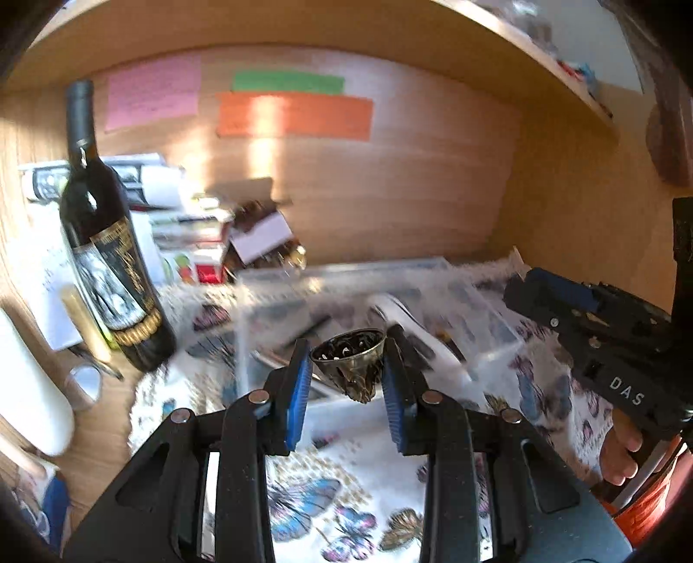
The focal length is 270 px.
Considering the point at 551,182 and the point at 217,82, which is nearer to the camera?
the point at 217,82

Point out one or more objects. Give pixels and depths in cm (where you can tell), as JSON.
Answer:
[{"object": "clear plastic box", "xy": [328, 285]}, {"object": "small metal cup", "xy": [352, 363], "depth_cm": 10.8}, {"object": "wine bottle", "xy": [103, 242]}]

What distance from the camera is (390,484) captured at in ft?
0.548

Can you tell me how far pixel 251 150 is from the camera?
30.5 cm

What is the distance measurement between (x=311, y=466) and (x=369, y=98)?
0.423m

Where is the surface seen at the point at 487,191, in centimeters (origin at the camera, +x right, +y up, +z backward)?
(27.1, 17.2, -44.4)

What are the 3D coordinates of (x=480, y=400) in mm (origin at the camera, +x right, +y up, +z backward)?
(144, -130, -240)

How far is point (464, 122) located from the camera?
0.354m

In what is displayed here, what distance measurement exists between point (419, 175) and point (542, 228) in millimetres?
248

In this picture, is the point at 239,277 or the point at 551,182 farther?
the point at 551,182

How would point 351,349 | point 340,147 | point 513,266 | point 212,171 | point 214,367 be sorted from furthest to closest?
point 513,266 → point 340,147 → point 212,171 → point 214,367 → point 351,349

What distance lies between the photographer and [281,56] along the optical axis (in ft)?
0.776

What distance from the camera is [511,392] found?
24.8 centimetres

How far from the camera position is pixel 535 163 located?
1.201ft

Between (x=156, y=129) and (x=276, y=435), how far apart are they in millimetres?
375

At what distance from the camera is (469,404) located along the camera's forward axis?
23.4 cm

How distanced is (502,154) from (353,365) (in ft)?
1.636

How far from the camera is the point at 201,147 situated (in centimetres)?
27.8
